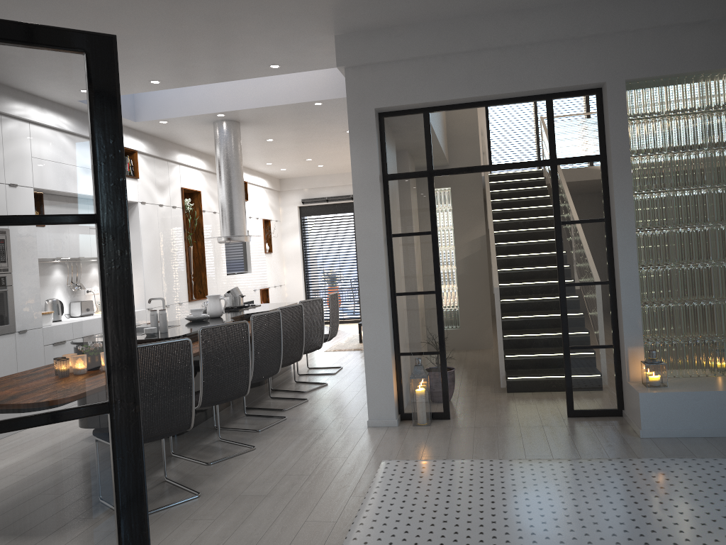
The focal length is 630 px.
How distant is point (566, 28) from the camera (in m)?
4.98

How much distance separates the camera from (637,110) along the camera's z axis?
504 centimetres

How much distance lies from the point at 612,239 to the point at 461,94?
172cm

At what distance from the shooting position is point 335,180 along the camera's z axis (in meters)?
13.9

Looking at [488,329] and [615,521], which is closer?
[615,521]

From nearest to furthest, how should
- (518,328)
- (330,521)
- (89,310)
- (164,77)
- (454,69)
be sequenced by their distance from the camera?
1. (89,310)
2. (330,521)
3. (454,69)
4. (164,77)
5. (518,328)

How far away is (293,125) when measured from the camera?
878 centimetres

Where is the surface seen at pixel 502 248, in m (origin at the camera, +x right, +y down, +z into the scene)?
(1.90, -0.10, 8.56)

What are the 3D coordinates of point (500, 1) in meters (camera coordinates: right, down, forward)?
(1.06, -1.97, 4.85)

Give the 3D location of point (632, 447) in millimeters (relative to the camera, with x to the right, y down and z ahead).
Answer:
(1874, 1332, 4378)

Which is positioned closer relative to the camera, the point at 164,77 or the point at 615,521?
the point at 615,521

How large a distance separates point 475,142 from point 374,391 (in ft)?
7.52

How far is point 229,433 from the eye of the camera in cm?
545

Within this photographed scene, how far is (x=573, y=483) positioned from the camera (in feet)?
12.2

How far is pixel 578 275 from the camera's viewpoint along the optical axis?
5.22m

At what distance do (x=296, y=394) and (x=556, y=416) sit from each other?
2.87m

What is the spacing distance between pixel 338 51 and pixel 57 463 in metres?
4.41

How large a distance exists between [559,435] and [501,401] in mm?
1197

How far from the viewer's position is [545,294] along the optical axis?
25.0ft

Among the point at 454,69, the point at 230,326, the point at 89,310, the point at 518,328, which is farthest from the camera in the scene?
the point at 518,328

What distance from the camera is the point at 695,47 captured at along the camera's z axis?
4850mm

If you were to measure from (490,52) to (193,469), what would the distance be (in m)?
3.98

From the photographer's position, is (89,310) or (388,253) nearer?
(89,310)
